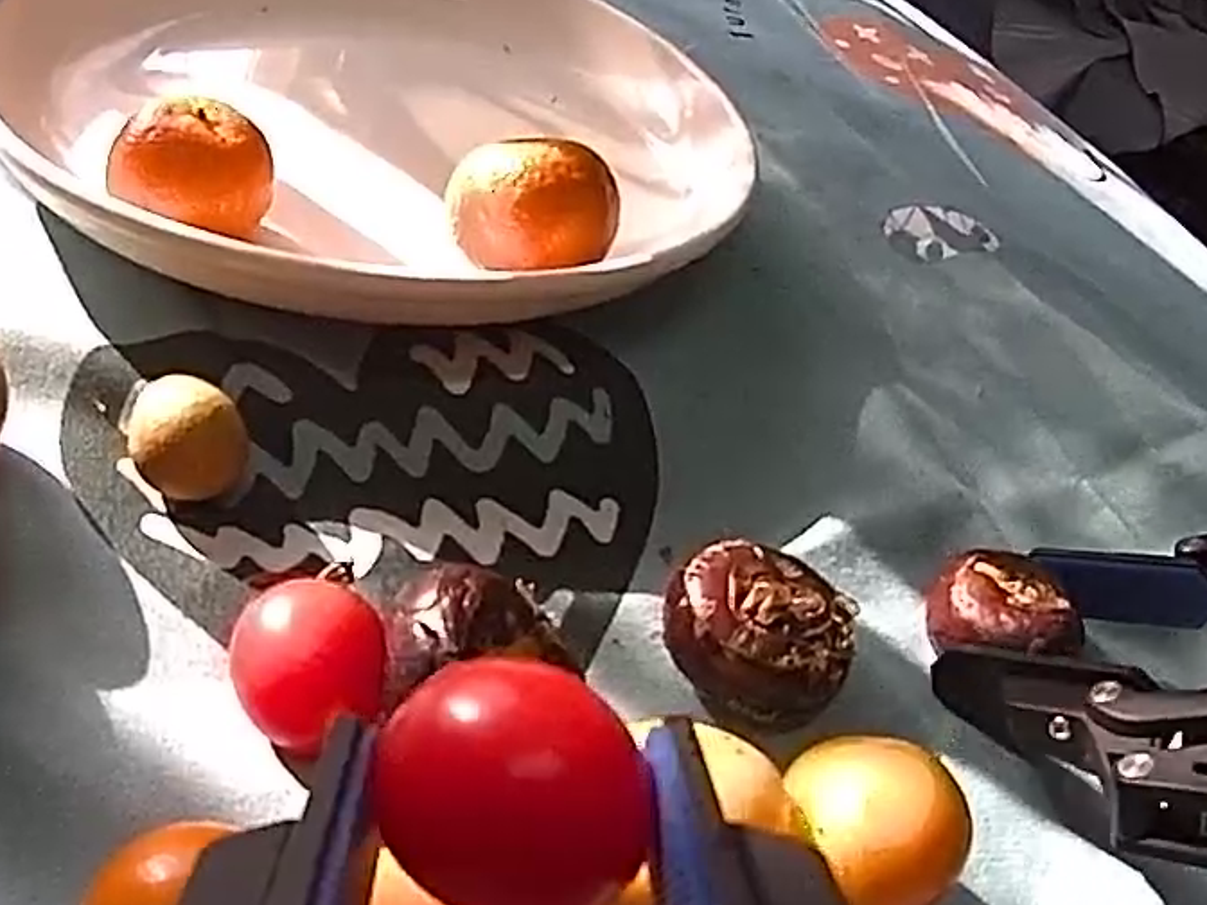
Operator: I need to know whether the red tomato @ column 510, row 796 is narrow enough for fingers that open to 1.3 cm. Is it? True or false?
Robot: False
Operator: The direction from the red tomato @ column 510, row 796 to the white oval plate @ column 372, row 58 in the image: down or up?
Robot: Up
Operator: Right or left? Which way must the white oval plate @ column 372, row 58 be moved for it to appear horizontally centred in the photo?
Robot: Right
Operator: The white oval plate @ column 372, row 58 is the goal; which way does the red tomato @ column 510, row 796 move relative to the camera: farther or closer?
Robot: Farther
